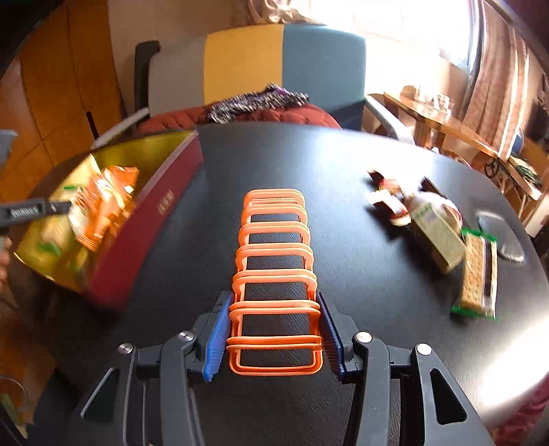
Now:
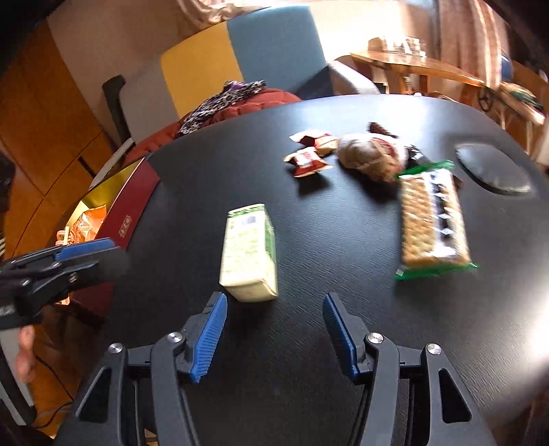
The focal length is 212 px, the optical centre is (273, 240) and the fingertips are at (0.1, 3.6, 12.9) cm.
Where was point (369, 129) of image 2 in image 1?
[423, 185]
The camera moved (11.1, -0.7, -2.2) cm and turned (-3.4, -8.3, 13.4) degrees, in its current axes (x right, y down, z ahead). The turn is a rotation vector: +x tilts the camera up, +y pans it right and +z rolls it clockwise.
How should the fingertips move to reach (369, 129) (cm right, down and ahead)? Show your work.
In image 1: (423, 185)
Lens distortion: too large to triangulate
Depth ≈ 24.6 cm
Right of the camera ≈ 13.5 cm
Down from the camera ≈ -15.7 cm
Offset = (right, down, depth) − fingertips = (13.5, -15.7, 24.6) − (0.1, 3.6, 12.9) = (13.4, -19.3, 11.7) cm
Between the fingers? no
